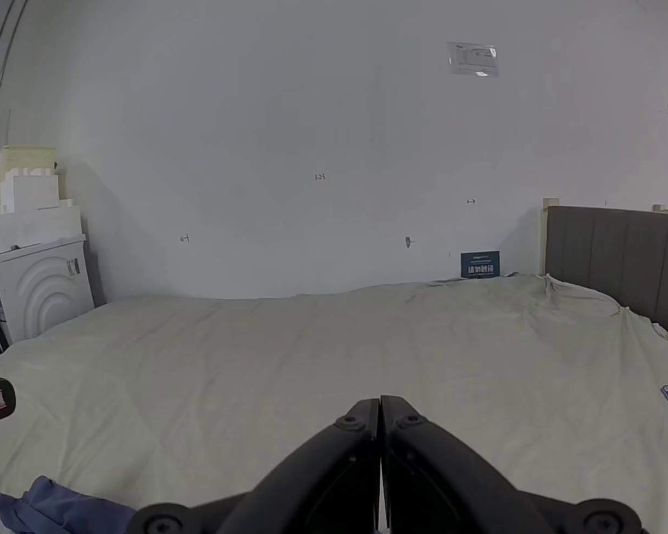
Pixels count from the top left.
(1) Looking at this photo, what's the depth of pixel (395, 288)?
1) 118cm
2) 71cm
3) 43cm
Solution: 1
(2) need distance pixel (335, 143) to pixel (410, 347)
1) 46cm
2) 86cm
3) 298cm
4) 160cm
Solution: 2
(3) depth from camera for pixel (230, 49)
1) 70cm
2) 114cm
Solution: 2
